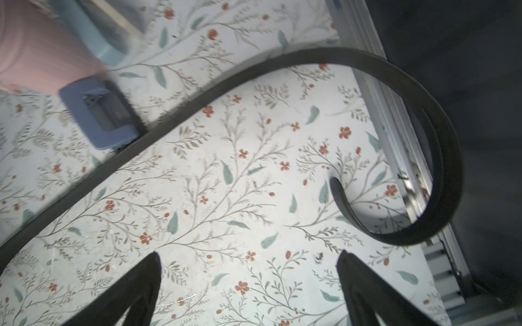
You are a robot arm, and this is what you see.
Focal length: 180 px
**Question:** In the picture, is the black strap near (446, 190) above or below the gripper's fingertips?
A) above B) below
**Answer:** A

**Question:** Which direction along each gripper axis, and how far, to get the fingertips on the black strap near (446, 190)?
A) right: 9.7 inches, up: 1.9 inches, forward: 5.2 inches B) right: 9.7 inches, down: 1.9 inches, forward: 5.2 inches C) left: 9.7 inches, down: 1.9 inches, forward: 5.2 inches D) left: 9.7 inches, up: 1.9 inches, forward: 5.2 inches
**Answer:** B

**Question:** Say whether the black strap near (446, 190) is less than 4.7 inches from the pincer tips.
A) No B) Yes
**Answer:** A

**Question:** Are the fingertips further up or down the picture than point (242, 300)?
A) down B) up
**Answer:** B

